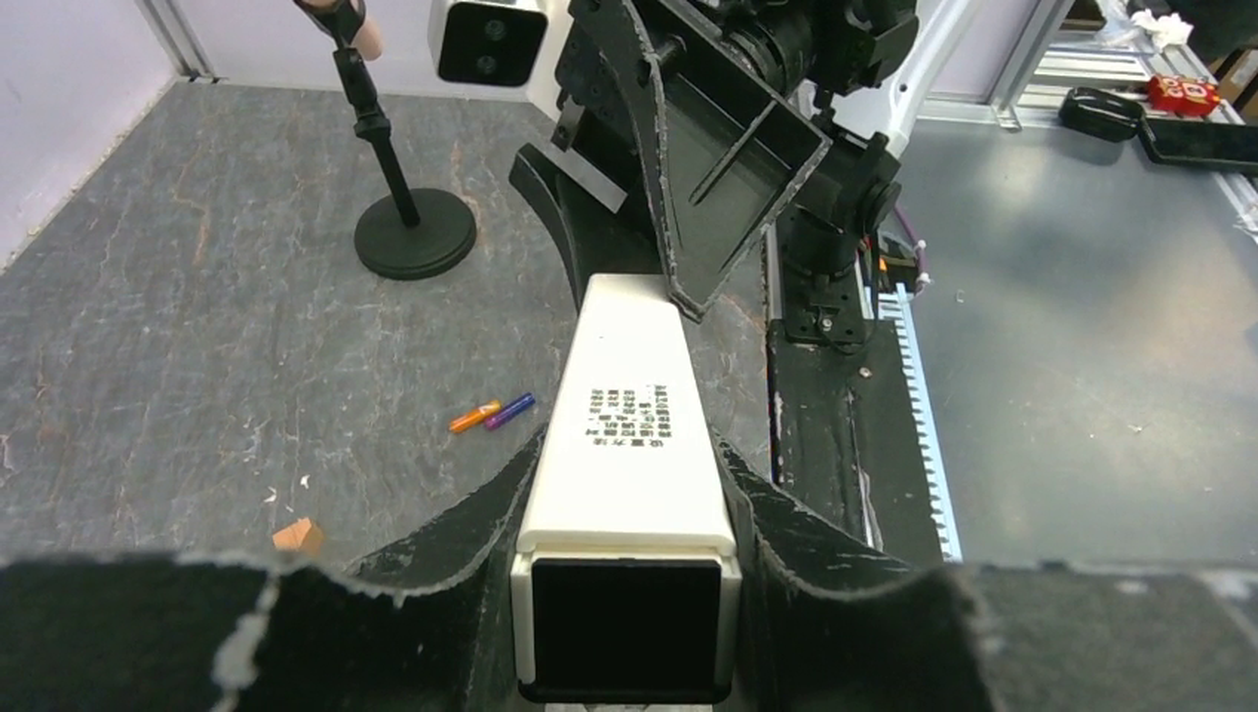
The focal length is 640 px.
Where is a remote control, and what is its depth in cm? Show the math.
Position in the image: (625, 496)
Endpoints: (531, 488), (721, 488)
Apparent span = 721 − 531 = 190 px
Real span ≈ 2.7 cm
Distance = focal length × real span ÷ apparent span = 640 × 2.7 ÷ 190 = 9.1 cm
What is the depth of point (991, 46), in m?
0.73
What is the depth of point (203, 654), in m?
0.03
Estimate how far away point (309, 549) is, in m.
0.43
